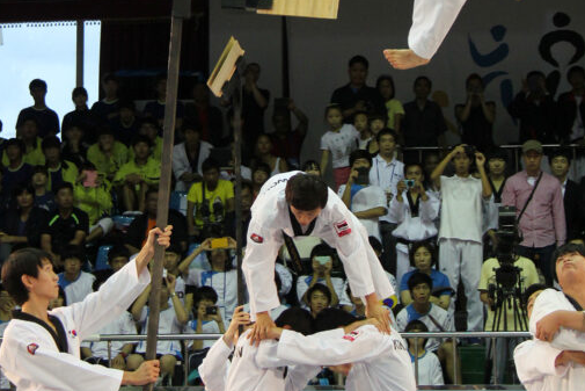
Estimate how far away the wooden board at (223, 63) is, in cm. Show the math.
Edges: (238, 42), (211, 93)
Physical span ≈ 25.6 cm
Span in the image = √((238 − 211)² + (93 − 42)²) = 58 px
Focal length ≈ 1380 px
Depth = focal length × physical span / span in the image = 1380 × 25.6 / 58 = 609.1 cm
